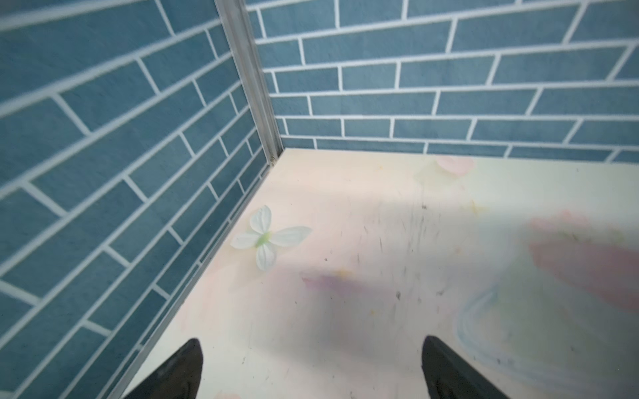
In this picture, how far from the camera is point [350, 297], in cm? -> 25.0 cm
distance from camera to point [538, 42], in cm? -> 27.7 cm
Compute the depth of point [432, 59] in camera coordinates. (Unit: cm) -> 32.3 cm
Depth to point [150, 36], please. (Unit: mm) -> 260 mm
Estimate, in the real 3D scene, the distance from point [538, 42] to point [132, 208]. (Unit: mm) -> 528 mm
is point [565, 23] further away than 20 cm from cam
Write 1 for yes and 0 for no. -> 1
